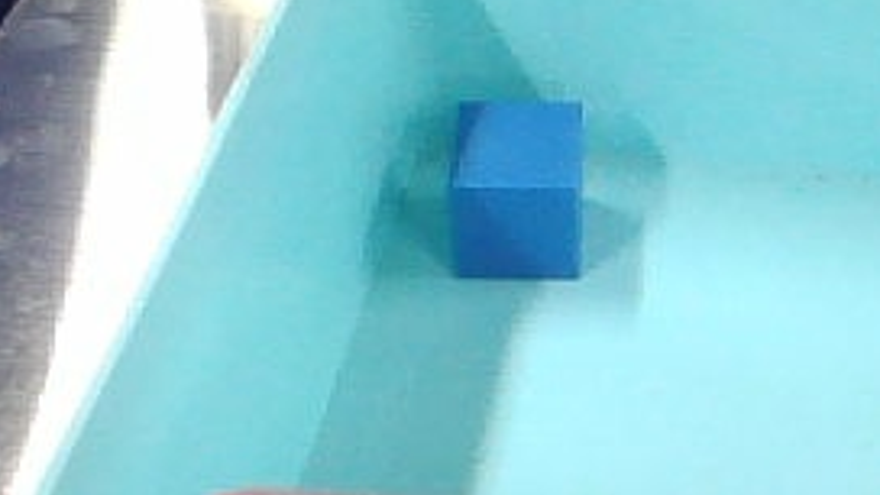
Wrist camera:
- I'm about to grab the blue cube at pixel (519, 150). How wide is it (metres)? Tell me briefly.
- The blue cube at pixel (519, 150) measures 0.034 m across.
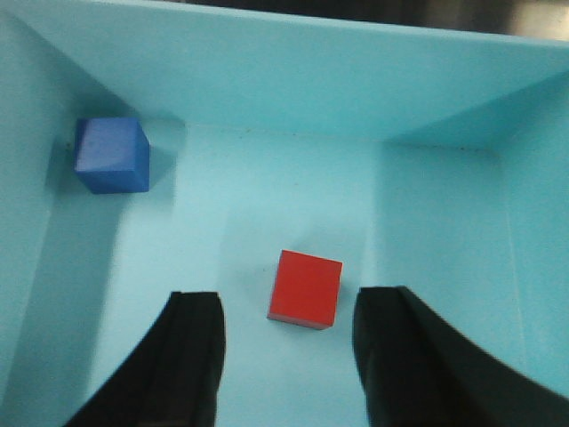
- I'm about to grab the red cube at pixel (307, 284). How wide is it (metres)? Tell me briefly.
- The red cube at pixel (307, 284) measures 0.036 m across.
